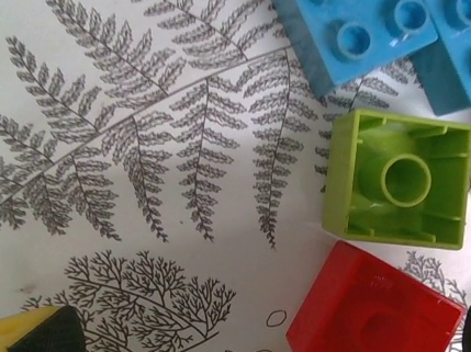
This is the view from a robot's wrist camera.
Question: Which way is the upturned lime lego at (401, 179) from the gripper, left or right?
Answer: Right.

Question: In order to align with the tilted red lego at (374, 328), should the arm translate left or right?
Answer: Right.

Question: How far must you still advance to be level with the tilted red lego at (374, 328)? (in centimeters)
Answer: About 0.8 cm.

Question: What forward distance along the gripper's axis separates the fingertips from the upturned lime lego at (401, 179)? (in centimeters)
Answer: About 3.4 cm.

